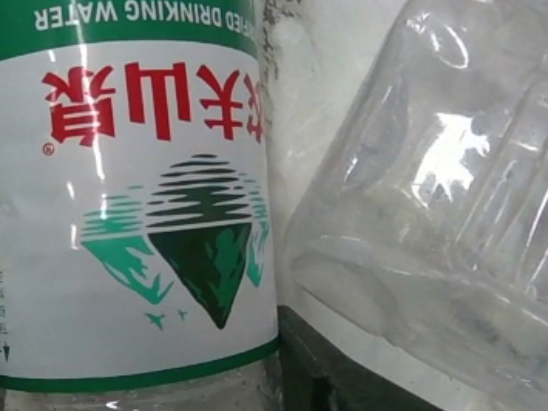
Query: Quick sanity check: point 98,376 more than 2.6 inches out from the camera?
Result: Yes.
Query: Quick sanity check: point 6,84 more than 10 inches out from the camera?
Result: No.
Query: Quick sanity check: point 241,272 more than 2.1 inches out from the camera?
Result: Yes.
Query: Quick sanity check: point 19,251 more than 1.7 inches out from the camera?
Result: Yes.
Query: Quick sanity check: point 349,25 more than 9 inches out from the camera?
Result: No.
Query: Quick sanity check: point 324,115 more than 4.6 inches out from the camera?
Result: Yes.
